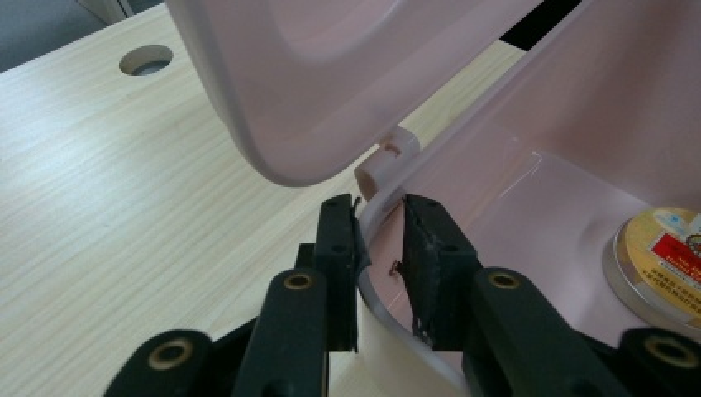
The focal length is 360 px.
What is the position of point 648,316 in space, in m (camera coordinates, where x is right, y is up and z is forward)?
(0.164, -0.065, 0.196)

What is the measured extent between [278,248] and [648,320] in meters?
0.218

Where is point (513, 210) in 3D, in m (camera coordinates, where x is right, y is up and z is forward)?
(0.111, -0.008, 0.246)

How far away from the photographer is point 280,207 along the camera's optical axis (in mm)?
249

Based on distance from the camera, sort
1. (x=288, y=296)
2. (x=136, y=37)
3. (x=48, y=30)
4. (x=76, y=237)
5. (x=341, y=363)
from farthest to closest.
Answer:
(x=48, y=30)
(x=136, y=37)
(x=76, y=237)
(x=341, y=363)
(x=288, y=296)

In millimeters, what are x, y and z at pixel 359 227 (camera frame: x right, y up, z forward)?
(2, -7, 94)

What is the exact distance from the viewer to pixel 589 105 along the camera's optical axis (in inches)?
9.29

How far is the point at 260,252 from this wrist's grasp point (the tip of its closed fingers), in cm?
13.7

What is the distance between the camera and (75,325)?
20.5 centimetres

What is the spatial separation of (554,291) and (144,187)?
28.3 centimetres

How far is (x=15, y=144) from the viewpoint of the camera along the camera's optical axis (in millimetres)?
285

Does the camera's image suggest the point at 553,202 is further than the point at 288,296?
Yes

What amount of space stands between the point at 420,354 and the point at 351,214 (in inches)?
1.54

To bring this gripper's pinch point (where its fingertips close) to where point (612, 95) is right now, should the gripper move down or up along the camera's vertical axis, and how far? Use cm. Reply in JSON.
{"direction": "up", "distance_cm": 7.3}

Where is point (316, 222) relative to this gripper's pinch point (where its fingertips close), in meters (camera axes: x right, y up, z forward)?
(-0.033, -0.008, 0.129)

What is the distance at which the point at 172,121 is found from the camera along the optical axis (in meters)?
0.298

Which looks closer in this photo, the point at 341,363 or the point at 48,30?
the point at 341,363

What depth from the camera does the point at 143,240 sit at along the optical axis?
0.772ft

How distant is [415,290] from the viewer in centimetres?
8.7

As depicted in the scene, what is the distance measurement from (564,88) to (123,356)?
0.308m

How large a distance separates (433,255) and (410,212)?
0.86 inches

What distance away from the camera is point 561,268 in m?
0.222

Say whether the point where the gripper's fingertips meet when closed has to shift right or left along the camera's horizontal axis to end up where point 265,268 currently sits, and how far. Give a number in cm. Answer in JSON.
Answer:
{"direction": "left", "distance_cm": 6.3}

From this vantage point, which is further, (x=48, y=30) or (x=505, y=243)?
(x=48, y=30)

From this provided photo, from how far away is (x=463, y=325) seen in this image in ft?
0.249

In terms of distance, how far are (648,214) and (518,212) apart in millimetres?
73

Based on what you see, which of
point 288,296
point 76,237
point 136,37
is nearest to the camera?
point 288,296
